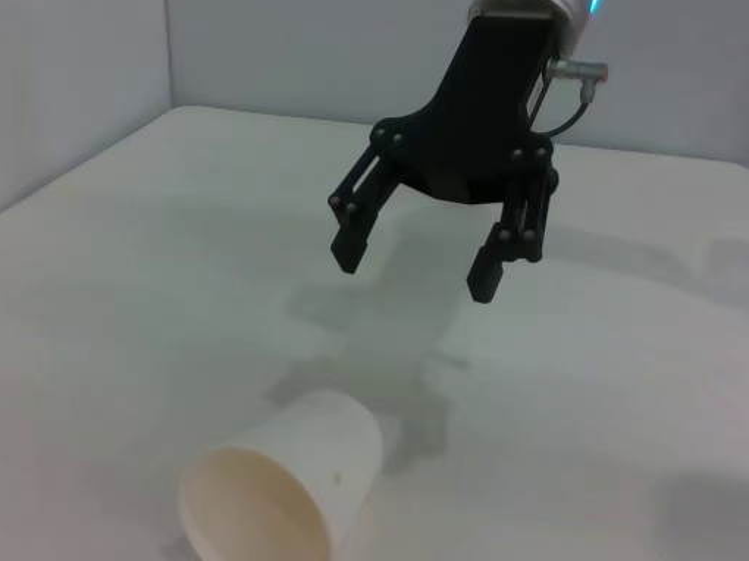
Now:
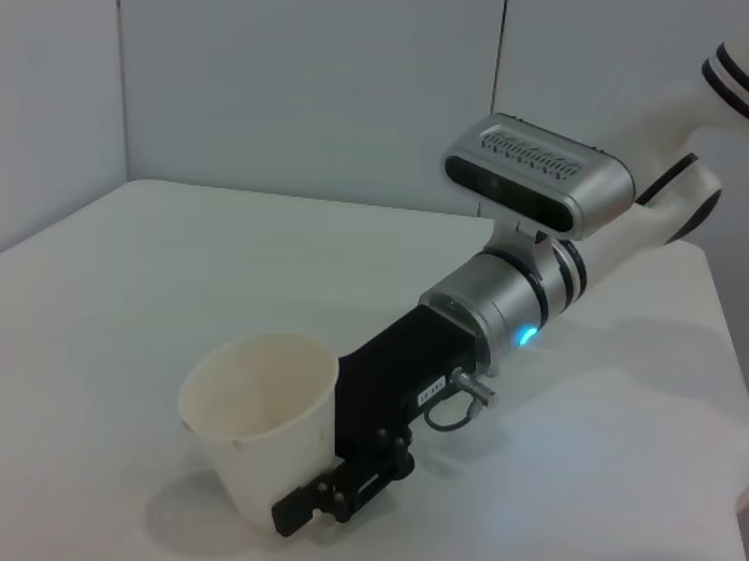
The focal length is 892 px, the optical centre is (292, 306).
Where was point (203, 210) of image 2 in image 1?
[248, 137]
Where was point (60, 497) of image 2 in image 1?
[128, 412]
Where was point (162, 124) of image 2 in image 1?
[205, 49]
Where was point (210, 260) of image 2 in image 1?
[258, 187]
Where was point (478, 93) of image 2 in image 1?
hidden
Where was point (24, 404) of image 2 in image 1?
[87, 326]
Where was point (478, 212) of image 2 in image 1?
hidden
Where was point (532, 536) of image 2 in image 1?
[580, 452]
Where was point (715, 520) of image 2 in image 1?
out of view
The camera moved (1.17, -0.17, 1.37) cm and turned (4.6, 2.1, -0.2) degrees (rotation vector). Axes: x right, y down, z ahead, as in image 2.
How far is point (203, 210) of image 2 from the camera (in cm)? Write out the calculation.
Same point in image 1: (248, 137)
Lens distortion: small
Corrected for the turn = (248, 137) rotated by (-4.6, -2.1, 0.2) degrees = (216, 210)
Shift in x = 216 − 203 = 13 px
Pixels from centre = 216 − 292 = -76 px
Depth = (focal length × move right − pixels from centre × move ahead) / shift = (892 × 1.17 − (-76) × 1.37) / 13 = (1043.64 − (-104.12)) / 13 = 1147.76 / 13 = 88.3 cm
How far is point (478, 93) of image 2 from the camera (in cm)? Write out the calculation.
Same point in image 1: hidden, so can't triangulate
Estimated depth ≈ 84.9 cm
